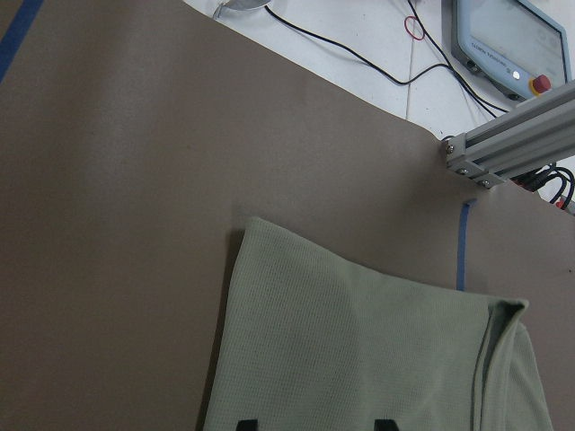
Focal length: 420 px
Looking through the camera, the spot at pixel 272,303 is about 0.30 m away.
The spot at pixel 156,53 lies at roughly 0.30 m from the camera.
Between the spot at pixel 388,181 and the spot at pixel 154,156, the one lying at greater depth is the spot at pixel 388,181.
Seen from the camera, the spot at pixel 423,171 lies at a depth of 0.41 m.
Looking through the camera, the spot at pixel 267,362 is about 0.28 m away.
